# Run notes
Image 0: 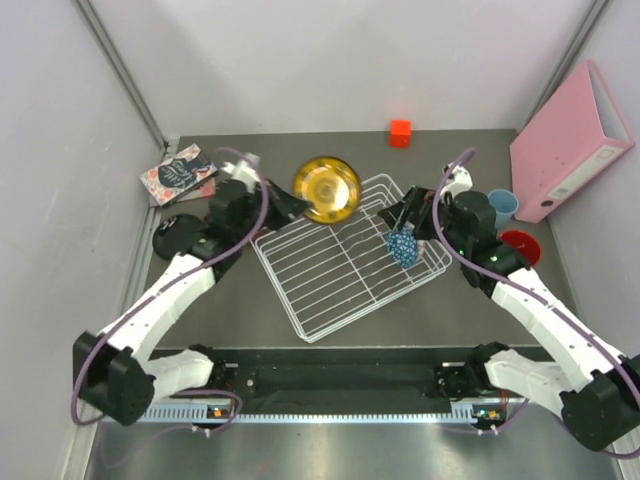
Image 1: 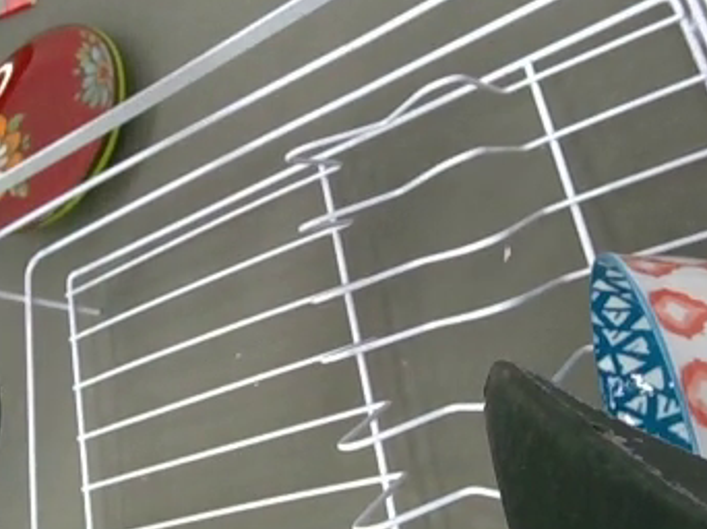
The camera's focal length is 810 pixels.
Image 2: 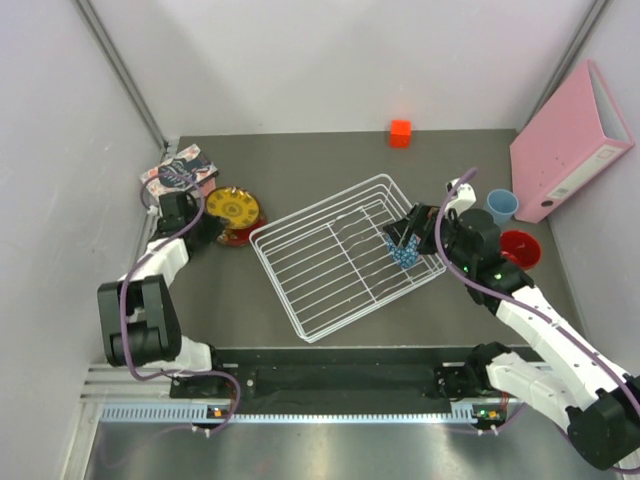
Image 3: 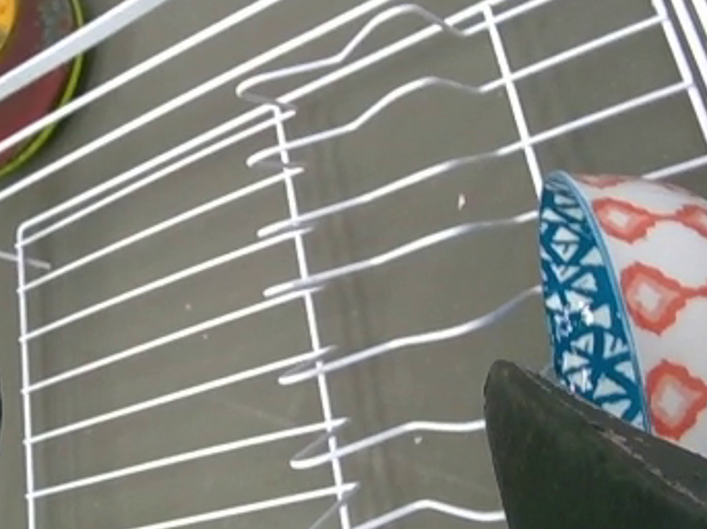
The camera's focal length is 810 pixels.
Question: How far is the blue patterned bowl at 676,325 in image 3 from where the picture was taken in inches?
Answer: 7.7 in

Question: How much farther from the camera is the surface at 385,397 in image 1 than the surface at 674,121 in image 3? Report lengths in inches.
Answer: 2.1 in

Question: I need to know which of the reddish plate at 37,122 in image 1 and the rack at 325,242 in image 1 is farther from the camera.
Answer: The reddish plate

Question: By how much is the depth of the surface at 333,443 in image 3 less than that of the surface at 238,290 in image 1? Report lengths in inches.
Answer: 3.3 in

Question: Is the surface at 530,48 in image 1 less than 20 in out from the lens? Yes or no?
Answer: Yes

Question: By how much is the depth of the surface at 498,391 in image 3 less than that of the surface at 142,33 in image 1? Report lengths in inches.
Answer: 15.9 in

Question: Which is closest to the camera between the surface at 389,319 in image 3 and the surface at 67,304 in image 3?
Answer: The surface at 389,319 in image 3

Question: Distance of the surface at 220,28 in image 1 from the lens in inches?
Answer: 20.2 in

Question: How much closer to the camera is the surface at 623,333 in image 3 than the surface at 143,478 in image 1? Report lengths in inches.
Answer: 10.1 in

